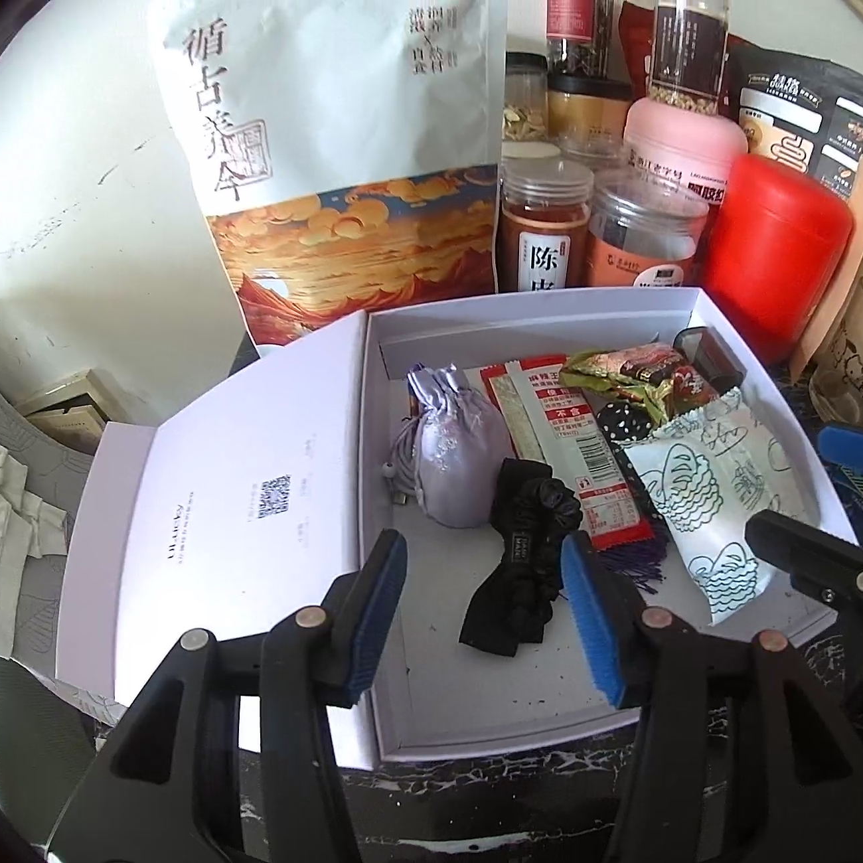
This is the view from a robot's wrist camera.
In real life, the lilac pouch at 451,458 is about 7.5 cm long.
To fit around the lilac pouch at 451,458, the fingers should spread 4.6 cm.
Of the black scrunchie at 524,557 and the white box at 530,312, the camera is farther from the white box.
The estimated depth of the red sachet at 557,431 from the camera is 23.1 cm.
